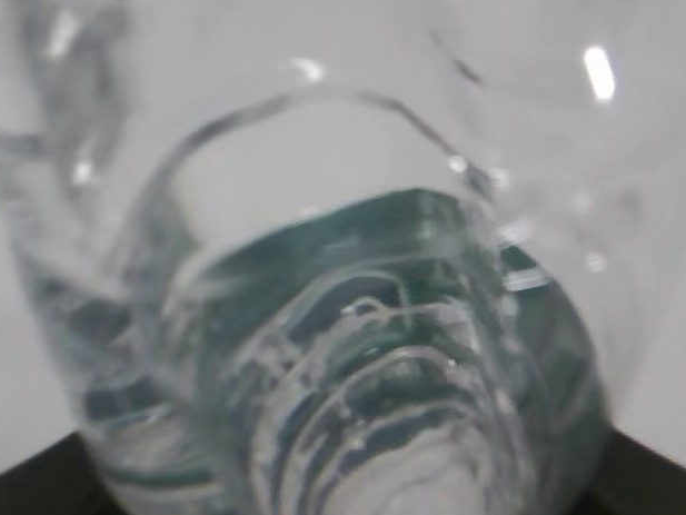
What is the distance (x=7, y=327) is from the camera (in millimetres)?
282

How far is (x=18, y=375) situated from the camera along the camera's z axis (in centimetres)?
28.6

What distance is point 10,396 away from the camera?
283mm

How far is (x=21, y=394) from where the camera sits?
0.942ft

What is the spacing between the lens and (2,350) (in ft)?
0.92

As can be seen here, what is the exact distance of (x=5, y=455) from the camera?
0.919 ft

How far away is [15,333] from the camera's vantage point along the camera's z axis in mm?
285

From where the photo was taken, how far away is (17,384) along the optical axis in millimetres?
286
